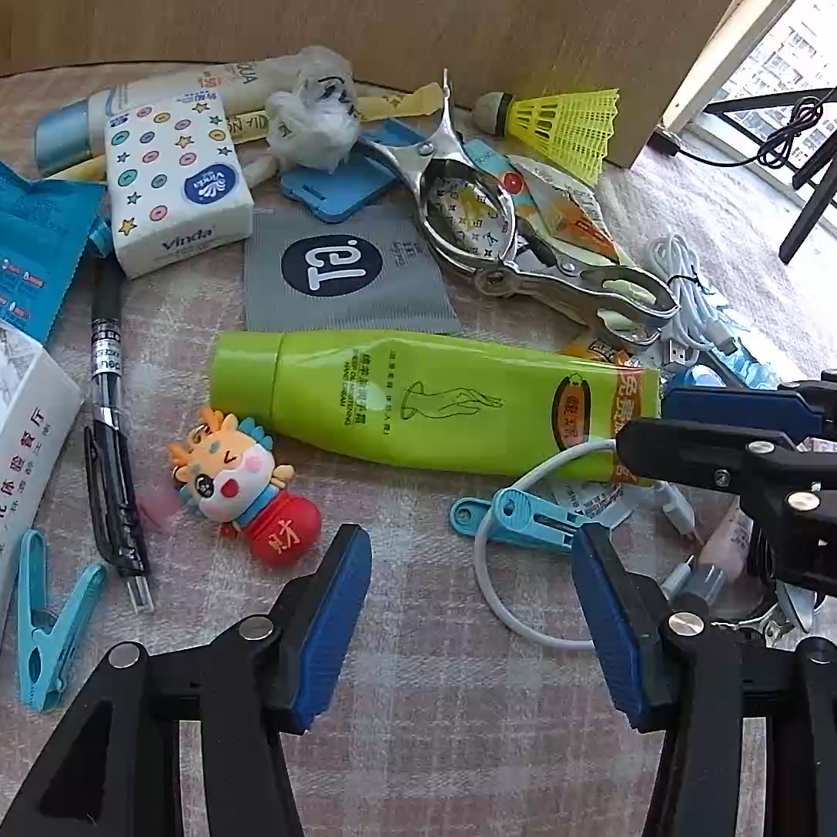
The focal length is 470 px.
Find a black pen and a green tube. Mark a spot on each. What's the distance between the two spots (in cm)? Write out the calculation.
Black pen: at (111, 487), depth ~ 10.5 cm
Green tube: at (419, 400), depth ~ 14.1 cm
Difference in the image plane ~ 9.1 cm
Depth difference = 14.1 - 10.5 = 3.6 cm
Straight-line distance = sqrt(difference in the image plane**2 + depth difference**2) = sqrt(9.1**2 + 3.6**2) = 9.8 cm
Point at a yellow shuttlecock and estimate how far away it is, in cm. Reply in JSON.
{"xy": [568, 128], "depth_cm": 21.0}
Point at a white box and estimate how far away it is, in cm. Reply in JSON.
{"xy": [179, 195], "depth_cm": 12.7}
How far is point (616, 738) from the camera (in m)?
0.13
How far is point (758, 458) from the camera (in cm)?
9.8
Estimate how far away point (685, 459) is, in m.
0.12
